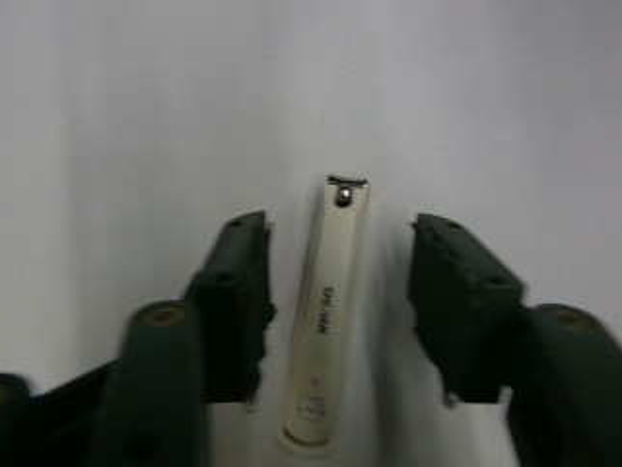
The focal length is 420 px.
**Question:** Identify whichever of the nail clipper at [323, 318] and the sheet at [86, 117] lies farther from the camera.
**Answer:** The sheet

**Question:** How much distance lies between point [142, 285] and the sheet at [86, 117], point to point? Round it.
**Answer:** 6 centimetres

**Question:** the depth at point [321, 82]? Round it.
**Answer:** 13 centimetres

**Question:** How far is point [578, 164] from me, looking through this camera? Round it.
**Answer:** 12 centimetres

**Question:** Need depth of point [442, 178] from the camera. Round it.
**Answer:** 12 centimetres

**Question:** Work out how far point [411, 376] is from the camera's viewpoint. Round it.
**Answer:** 11 centimetres

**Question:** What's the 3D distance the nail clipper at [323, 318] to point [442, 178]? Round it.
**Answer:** 5 centimetres

